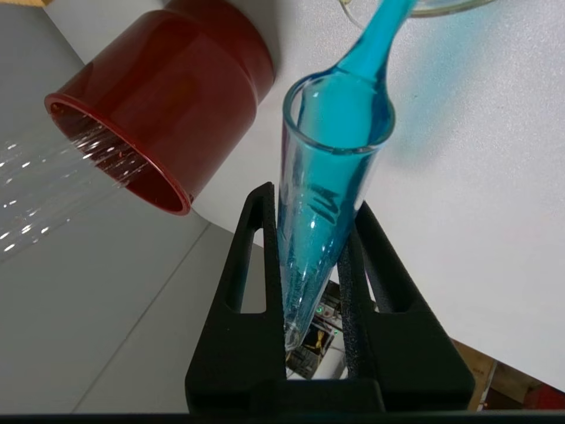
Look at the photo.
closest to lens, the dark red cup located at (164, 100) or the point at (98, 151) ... dark red cup located at (164, 100)
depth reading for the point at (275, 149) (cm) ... 29
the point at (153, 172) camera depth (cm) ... 22
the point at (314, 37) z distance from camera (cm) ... 18
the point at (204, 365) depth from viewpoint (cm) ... 7
